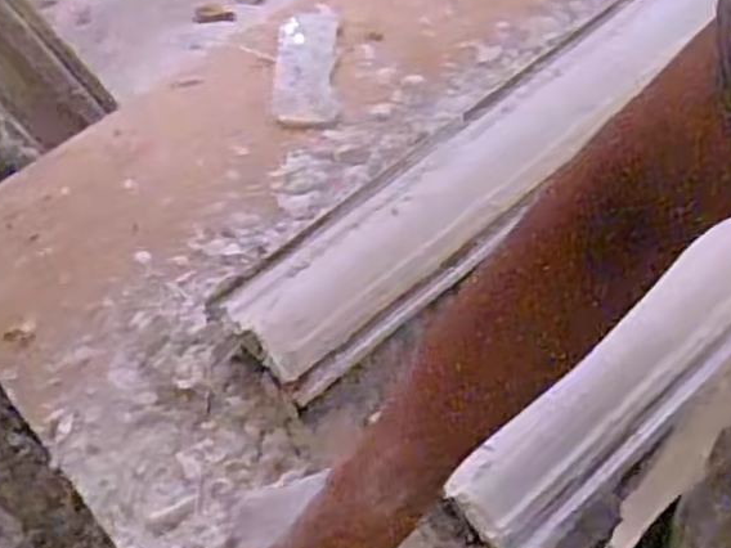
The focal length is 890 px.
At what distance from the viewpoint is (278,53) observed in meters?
0.952

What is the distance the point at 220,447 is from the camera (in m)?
0.716

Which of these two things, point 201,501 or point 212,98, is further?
point 212,98

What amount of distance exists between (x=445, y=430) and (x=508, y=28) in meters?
0.596

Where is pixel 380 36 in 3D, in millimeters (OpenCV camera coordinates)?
(16, -258, 975)

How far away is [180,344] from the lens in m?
0.758

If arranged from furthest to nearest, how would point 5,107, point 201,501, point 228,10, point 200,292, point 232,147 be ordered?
point 228,10 → point 5,107 → point 232,147 → point 200,292 → point 201,501

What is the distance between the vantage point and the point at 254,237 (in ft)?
2.752

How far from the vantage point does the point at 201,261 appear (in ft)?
2.705

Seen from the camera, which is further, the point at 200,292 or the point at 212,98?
the point at 212,98

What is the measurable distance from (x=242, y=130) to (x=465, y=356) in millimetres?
460

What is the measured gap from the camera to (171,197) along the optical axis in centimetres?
85.0

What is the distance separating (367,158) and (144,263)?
235 millimetres

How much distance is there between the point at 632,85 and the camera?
0.823m

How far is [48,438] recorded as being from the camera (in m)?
0.741

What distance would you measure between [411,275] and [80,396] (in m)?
0.295

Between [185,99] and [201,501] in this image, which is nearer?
[201,501]

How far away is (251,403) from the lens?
0.723m

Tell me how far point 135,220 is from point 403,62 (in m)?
0.331

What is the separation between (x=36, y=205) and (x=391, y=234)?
1.138 ft

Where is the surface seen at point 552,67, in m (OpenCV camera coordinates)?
(0.181, -0.200, 0.862)

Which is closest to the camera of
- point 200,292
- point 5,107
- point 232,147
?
point 200,292

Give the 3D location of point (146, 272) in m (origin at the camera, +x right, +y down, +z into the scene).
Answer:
(-0.199, -0.002, 0.816)
